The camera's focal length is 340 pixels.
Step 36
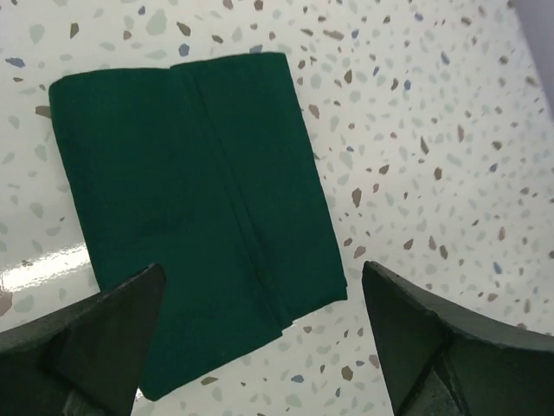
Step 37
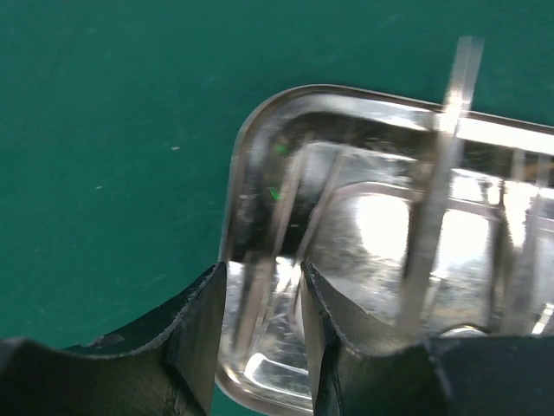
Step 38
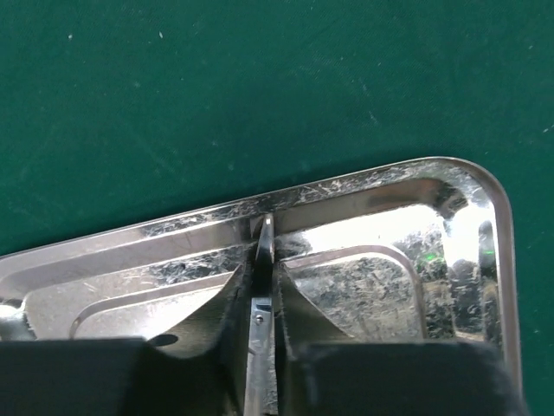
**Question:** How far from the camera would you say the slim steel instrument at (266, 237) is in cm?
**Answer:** 14.3 centimetres

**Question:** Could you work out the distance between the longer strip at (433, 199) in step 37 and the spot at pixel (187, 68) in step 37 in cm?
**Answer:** 11.7 centimetres

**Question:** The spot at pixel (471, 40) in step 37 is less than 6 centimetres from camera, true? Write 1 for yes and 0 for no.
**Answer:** 0

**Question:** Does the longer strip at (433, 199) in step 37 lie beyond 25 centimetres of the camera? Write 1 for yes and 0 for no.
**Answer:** 0

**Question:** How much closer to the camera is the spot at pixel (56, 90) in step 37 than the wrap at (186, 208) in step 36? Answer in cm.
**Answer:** 20.8 centimetres

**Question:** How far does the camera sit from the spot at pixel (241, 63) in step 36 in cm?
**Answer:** 38.9 centimetres

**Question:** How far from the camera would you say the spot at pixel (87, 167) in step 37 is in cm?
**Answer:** 16.1 centimetres

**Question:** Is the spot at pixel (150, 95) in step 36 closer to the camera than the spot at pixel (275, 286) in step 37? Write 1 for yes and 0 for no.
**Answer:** 0

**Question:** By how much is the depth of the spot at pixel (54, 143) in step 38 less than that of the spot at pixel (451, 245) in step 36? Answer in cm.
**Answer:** 34.6 centimetres

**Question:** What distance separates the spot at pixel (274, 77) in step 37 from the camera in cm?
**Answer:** 13.7 centimetres

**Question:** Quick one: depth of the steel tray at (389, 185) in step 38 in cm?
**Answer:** 14.1 centimetres

